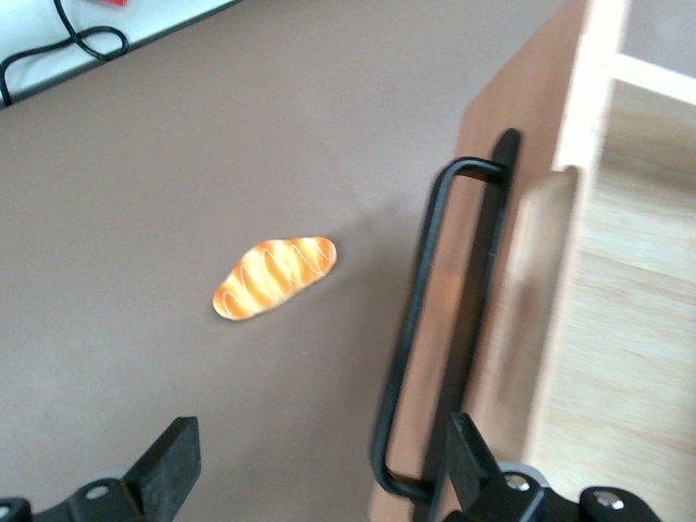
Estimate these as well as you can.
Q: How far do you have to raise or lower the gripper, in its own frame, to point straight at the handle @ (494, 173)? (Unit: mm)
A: Up 90 mm
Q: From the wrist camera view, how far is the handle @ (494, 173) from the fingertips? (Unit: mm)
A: Around 136 mm
